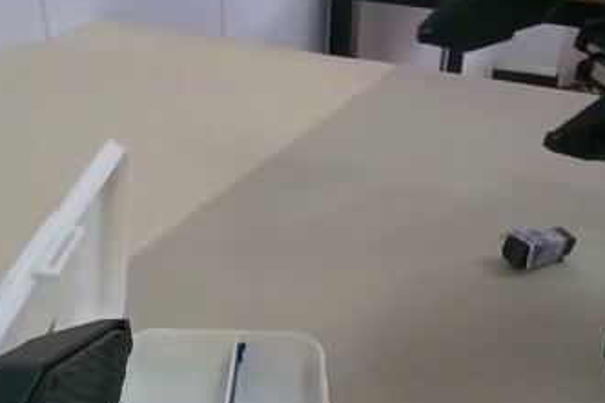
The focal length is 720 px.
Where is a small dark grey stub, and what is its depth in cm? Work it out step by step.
Position in the image: (536, 248)
Edges: (501, 250), (572, 247)
Size in the image = sqrt((572 - 501)^2 + (250 - 247)^2) = 71 px
Real size: about 3.9 cm
Depth = focal length * real size / size in the image = 720 * 3.9 / 71 = 39.5 cm
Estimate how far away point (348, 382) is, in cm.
28.2
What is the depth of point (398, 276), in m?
0.362
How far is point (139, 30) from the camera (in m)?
0.833
